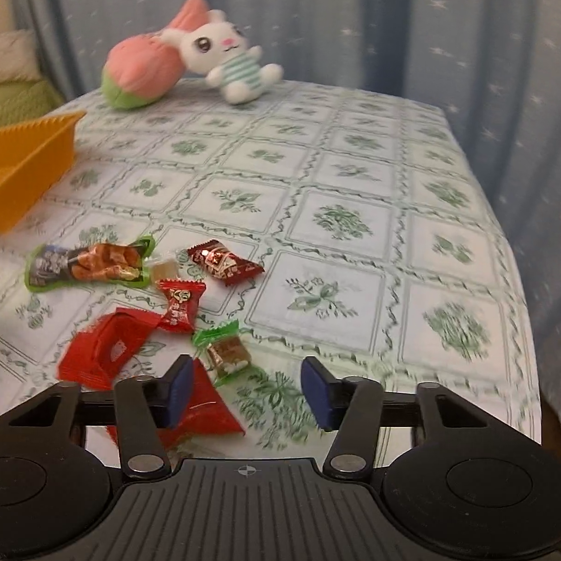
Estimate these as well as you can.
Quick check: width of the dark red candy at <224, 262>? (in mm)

Looks like 22 millimetres.

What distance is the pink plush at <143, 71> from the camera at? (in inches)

The camera is 17.5 inches from the pink plush at <143, 71>.

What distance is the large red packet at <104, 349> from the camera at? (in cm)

Around 18.8 centimetres.

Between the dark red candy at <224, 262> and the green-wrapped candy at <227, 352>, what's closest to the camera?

Should be the green-wrapped candy.

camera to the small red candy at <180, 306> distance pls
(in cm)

It's about 21.3 centimetres away.

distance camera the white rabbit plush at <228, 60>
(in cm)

I'd estimate 46.7 centimetres.

